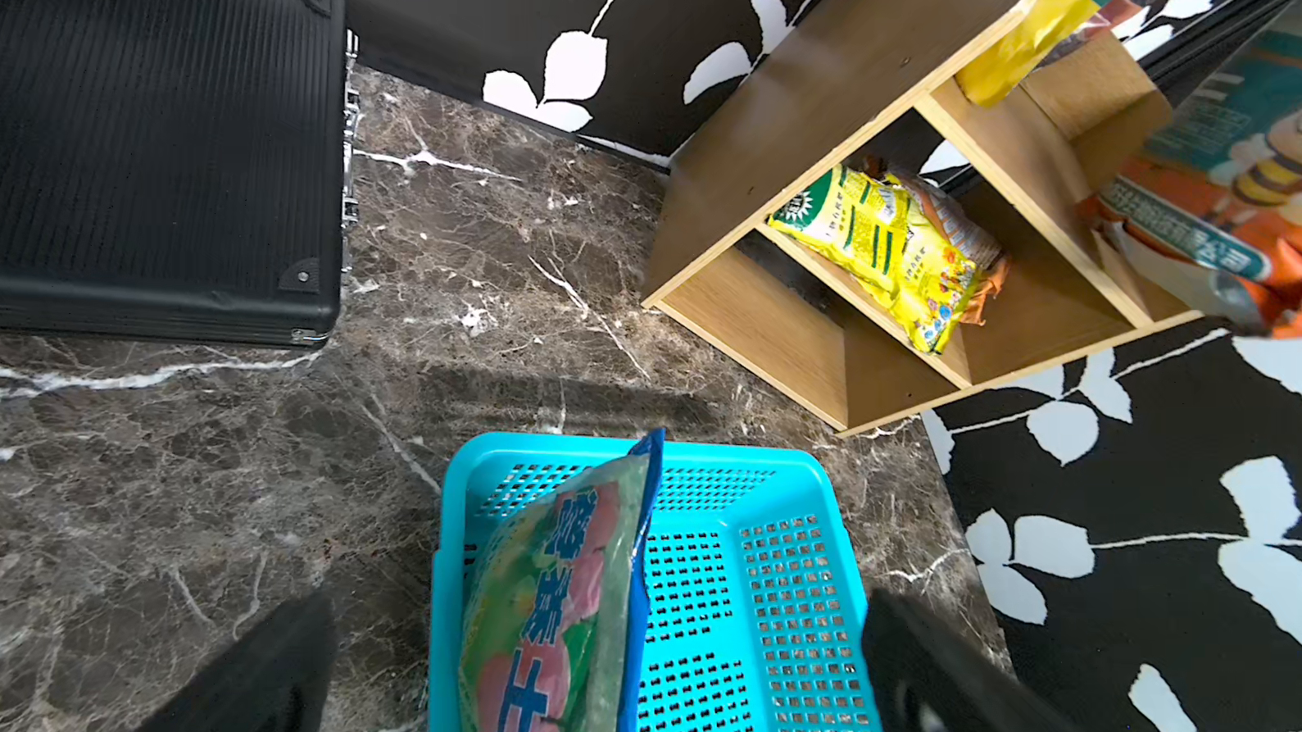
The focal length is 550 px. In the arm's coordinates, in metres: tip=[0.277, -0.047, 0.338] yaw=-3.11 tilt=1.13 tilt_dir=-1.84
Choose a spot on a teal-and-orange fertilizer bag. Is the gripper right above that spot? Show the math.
Teal-and-orange fertilizer bag: pixel (558, 601)
Going straight down, the gripper lands at: (317, 673)
Error right in the image ≈ 0.053 m
Error up in the image ≈ 0.018 m
Image right, in the arm's axes = (cos(yaw), sin(yaw)) = (cos(-3.11), sin(-3.11)) = (-1.000, -0.032)
Image up, in the arm's axes = (-sin(yaw), cos(yaw)) = (0.032, -1.000)
Move = error right × image right + error up × image up = 0.053 × (-1.000, -0.032) + 0.018 × (0.032, -1.000) = (-0.052, -0.020) m
Target = tip + move = (0.277, -0.047) + (-0.052, -0.020) = (0.225, -0.067) m
Length of the move = √((-0.052)² + (-0.020)²) = 0.056 m
Lined up (within 0.02 m)? 0.056 ≥ 0.02, so no
